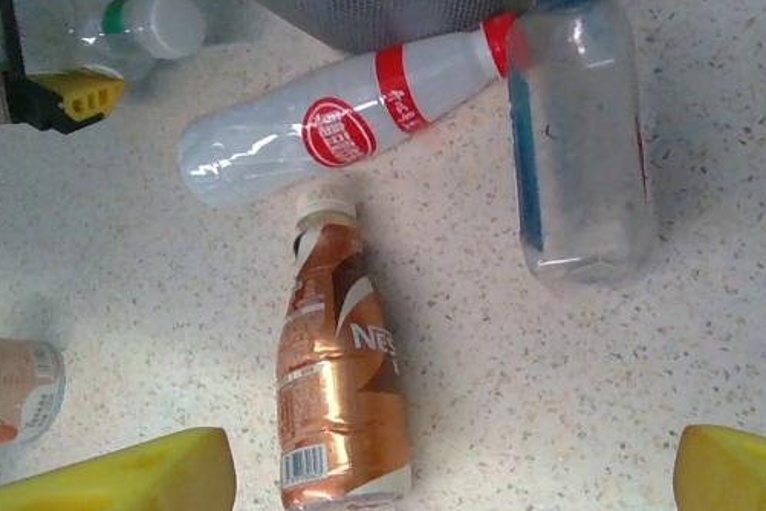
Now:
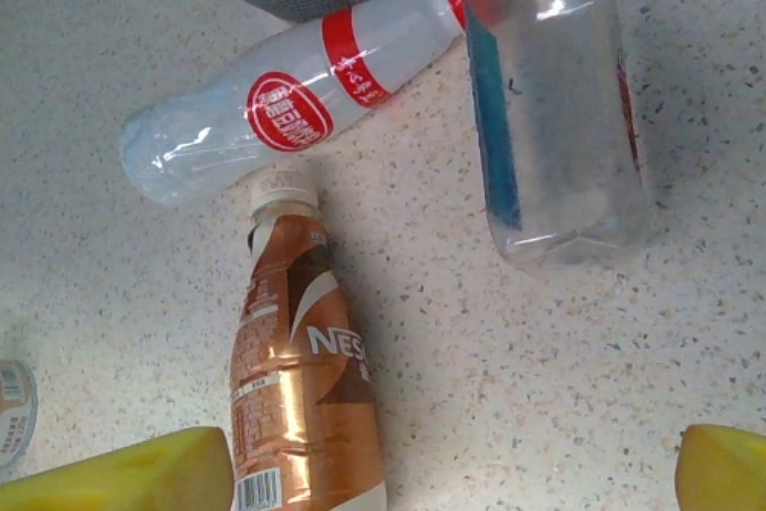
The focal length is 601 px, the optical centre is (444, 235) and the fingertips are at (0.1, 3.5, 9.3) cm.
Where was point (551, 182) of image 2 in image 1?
[572, 213]
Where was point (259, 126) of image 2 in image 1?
[311, 143]
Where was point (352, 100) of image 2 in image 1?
[396, 126]
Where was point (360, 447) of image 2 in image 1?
[392, 431]
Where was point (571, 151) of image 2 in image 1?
[591, 187]
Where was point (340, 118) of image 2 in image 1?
[382, 141]
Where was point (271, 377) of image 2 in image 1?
[318, 365]
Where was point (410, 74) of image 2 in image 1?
[448, 107]
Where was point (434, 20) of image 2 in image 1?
[475, 63]
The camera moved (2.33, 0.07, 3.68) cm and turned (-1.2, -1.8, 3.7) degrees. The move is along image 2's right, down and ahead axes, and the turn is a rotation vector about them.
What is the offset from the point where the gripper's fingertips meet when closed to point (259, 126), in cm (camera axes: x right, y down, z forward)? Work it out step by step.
Match in image 1: (311, 143)
Lens distortion: small
Corrected for the turn = (311, 143) rotated by (1.2, 1.8, -3.7) degrees = (324, 139)
Parallax in x = 324 − 259 = 65 px
Pixels from centre = 324 − 444 = -120 px
Depth = (focal length × move right − pixels from centre × move ahead) ÷ parallax = (601 × 2.33 − (-120) × 3.68) ÷ 65 = (1400.33 − (-441.6)) ÷ 65 = 1841.93 ÷ 65 = 28.3 cm
Right of the camera = (x − centre x) × depth ÷ focal length = (259 − 444) × 28.3 ÷ 601 = -8.7 cm
Down from the camera = (y − centre y) × depth ÷ focal length = (126 − 235) × 28.3 ÷ 601 = -5.1 cm
From the fingertips = (right, down, depth) − fingertips = (-8.7, -5.1, 28.3) − (0.1, 3.5, 9.3) = (-8.8, -8.6, 19.0) cm
Would closing now pinch that exact spot? no
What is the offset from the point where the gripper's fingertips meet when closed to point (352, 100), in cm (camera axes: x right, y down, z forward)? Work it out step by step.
Match in image 1: (396, 126)
Lens distortion: small
Corrected for the turn = (396, 126) rotated by (1.2, 1.8, -3.7) degrees = (407, 116)
Parallax in x = 407 − 352 = 55 px
Pixels from centre = 407 − 444 = -37 px
Depth = (focal length × move right − pixels from centre × move ahead) ÷ parallax = (601 × 2.33 − (-37) × 3.68) ÷ 55 = (1400.33 − (-136.16)) ÷ 55 = 1536.49 ÷ 55 = 27.9 cm
Right of the camera = (x − centre x) × depth ÷ focal length = (352 − 444) × 27.9 ÷ 601 = -4.3 cm
Down from the camera = (y − centre y) × depth ÷ focal length = (100 − 235) × 27.9 ÷ 601 = -6.3 cm
From the fingertips = (right, down, depth) − fingertips = (-4.3, -6.3, 27.9) − (0.1, 3.5, 9.3) = (-4.4, -9.8, 18.6) cm
Would closing now pinch that exact spot? no
